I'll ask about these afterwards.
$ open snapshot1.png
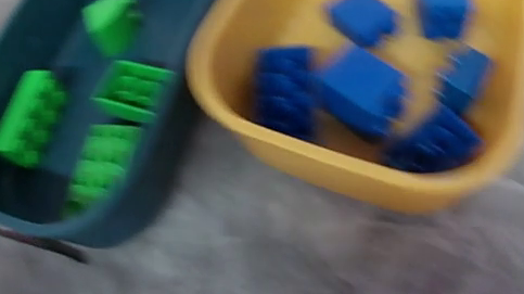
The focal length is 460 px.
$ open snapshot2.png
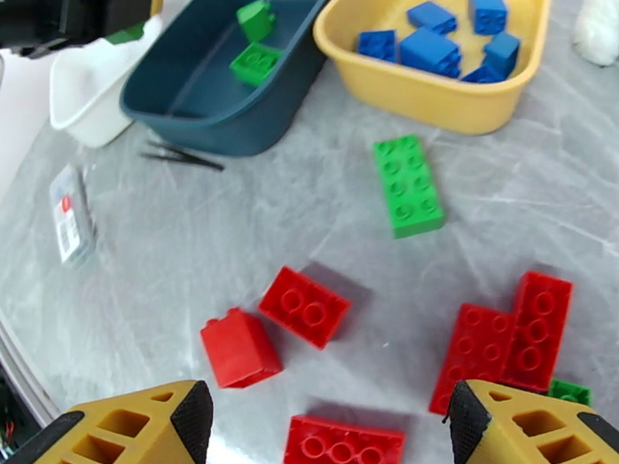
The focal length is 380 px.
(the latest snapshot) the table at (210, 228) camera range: 276 millimeters.
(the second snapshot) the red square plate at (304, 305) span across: 32 millimeters.
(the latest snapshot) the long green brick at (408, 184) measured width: 33 millimeters.
